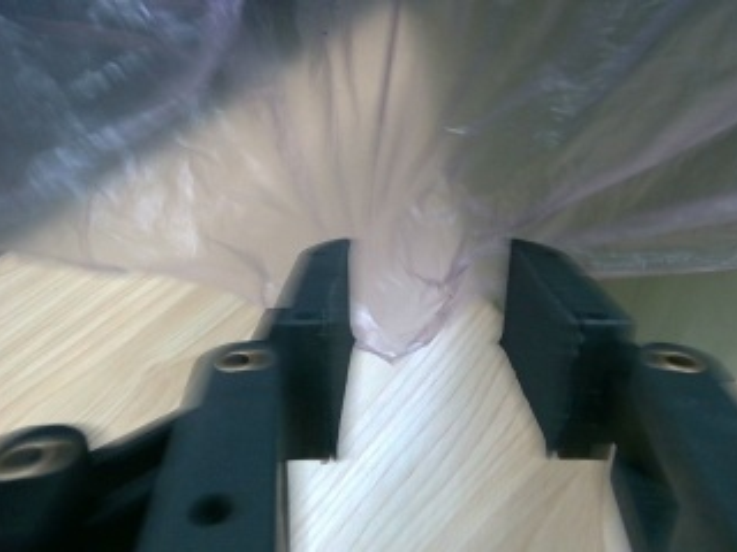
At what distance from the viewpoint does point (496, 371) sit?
0.654 ft

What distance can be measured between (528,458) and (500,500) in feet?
0.058

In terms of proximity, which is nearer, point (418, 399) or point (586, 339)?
point (586, 339)

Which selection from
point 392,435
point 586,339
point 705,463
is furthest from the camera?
point 392,435

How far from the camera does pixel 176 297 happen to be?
26.7 cm

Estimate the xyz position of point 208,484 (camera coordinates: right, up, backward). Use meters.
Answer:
(-0.016, -0.022, -0.052)

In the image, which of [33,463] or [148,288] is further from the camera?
[148,288]

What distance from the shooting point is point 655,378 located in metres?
0.066

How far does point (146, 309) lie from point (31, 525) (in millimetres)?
232

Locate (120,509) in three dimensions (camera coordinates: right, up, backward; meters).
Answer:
(-0.029, -0.027, -0.059)

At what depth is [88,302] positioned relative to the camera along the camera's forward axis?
0.919 feet

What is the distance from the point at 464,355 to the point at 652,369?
5.54 inches

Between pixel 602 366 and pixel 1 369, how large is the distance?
0.292 metres

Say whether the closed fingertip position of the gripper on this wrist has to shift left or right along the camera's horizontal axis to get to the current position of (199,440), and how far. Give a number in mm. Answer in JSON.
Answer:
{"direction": "left", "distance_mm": 35}

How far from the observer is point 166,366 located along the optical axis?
0.238 m

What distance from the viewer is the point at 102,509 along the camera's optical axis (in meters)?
0.060

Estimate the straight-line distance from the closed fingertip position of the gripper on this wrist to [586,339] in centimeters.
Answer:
4.1

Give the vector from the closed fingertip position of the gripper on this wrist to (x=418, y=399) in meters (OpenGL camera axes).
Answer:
(0.005, -0.043, -0.087)

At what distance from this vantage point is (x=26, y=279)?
0.306 meters

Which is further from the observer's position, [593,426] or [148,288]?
[148,288]

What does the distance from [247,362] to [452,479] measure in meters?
0.128

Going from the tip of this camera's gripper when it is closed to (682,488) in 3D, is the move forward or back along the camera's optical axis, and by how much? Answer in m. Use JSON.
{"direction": "back", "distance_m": 0.060}

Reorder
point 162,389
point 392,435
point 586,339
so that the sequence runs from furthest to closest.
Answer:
point 162,389 → point 392,435 → point 586,339

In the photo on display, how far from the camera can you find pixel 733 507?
46 mm

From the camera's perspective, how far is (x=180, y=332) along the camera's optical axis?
251mm

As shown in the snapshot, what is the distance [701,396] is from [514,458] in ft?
0.411

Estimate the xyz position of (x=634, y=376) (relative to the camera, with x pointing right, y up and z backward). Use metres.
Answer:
(0.037, -0.014, -0.068)
